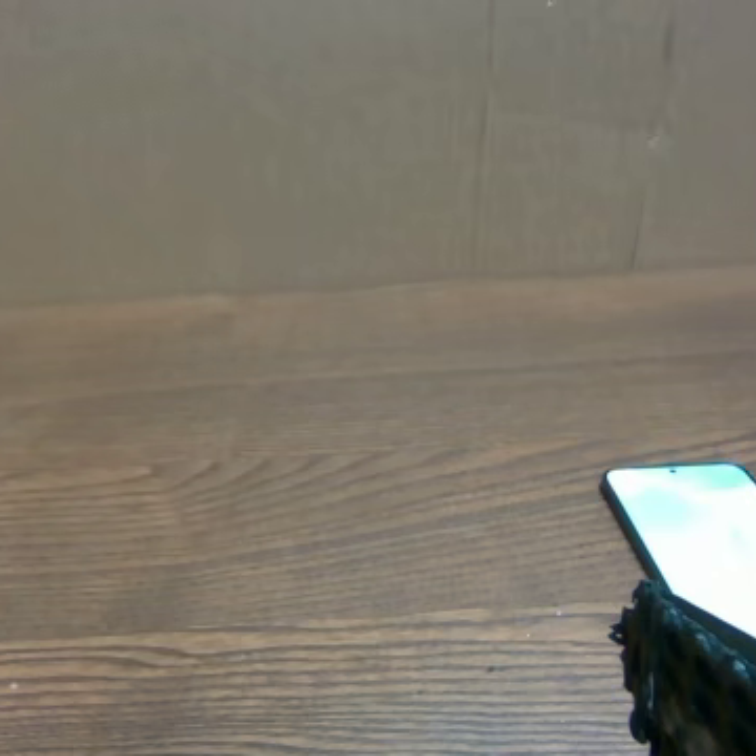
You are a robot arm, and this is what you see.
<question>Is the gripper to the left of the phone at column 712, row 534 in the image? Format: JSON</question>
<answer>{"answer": true}</answer>
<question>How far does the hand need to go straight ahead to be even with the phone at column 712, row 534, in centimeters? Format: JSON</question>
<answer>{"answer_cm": 18.6}</answer>
